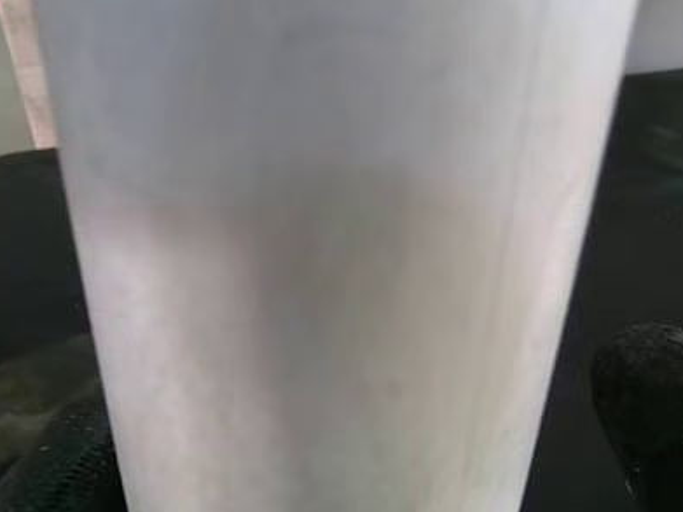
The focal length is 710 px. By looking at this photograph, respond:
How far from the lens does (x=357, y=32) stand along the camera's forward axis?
43 mm

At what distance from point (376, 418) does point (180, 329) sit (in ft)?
0.05

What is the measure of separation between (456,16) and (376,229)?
0.01m

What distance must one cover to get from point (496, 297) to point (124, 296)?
0.093 feet

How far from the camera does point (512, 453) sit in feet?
0.20

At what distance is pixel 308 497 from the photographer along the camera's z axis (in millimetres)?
55

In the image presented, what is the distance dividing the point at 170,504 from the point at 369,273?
0.03 metres

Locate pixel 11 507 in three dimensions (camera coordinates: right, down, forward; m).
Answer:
(-0.031, 0.023, 0.065)

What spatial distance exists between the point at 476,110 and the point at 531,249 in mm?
12

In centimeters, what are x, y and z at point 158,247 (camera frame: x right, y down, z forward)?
(-1.3, -0.1, 5.1)

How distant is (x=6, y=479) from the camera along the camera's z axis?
0.07 meters

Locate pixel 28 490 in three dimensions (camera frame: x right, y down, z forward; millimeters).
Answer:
(-30, 22, 66)

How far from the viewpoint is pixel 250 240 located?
0.05 m

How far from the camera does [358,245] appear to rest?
1.94 inches

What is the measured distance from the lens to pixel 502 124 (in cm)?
4.7

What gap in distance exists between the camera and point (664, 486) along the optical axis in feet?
0.25

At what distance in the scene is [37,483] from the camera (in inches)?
2.63

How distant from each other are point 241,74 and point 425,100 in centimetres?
1.2
